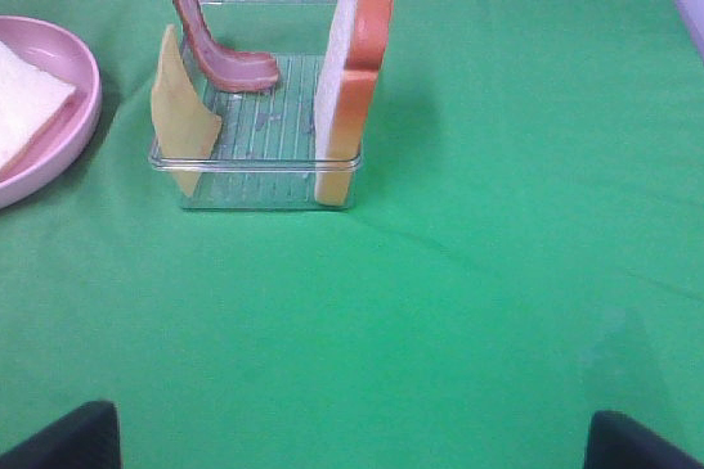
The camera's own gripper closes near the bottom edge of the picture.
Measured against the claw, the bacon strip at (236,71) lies left.
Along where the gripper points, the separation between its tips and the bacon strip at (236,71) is 17.1 inches.
